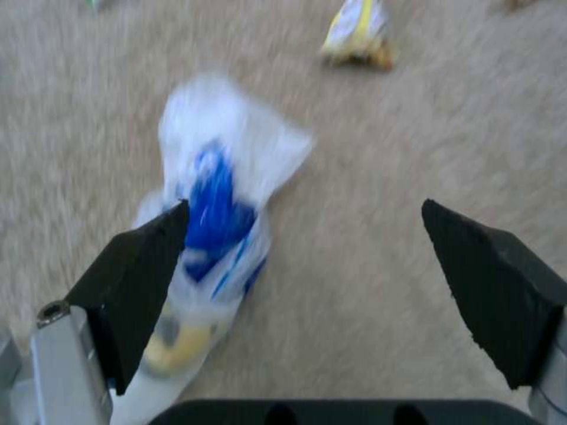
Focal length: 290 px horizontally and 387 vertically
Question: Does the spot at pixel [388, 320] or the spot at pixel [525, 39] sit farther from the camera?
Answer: spot at pixel [525, 39]

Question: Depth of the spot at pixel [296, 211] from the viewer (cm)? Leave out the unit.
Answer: 19.0

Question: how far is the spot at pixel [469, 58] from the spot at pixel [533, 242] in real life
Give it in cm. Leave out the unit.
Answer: 13.9

